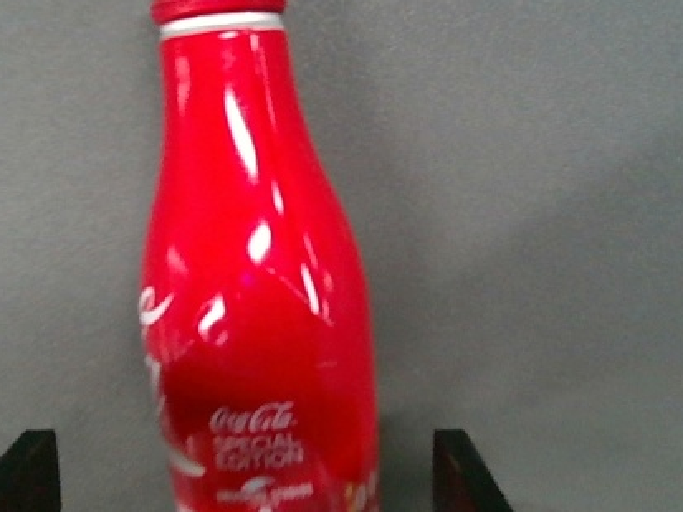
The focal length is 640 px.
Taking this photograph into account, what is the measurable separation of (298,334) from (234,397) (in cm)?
1.8

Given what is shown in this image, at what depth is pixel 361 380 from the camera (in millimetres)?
141

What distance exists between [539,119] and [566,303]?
0.051m

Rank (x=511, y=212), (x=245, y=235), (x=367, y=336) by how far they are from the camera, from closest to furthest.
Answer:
(x=245, y=235), (x=367, y=336), (x=511, y=212)

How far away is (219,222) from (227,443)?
46 millimetres

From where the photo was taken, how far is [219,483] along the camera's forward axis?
135 millimetres

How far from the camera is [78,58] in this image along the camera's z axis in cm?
15.5

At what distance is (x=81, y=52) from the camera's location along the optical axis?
0.155 meters

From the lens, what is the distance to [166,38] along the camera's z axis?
0.127 m

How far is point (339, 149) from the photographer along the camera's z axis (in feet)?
0.548

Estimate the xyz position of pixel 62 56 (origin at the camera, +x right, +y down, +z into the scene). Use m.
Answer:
(-0.071, -0.051, 0.154)

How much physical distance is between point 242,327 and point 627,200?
11.3 cm

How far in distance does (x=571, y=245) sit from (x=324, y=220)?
0.080m

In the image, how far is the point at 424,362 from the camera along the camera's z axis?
182 mm

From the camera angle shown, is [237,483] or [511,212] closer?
[237,483]

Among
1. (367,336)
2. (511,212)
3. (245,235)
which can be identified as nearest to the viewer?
(245,235)

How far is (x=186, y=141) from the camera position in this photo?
0.415 ft

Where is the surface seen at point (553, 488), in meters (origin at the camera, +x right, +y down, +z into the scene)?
(0.061, 0.067, 0.194)

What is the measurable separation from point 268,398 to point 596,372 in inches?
4.09

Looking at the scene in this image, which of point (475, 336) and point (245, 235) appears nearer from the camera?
point (245, 235)

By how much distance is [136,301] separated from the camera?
17.0 centimetres

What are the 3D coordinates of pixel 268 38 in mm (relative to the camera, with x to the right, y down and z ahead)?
(-15, -44, 126)

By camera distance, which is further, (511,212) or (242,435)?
(511,212)
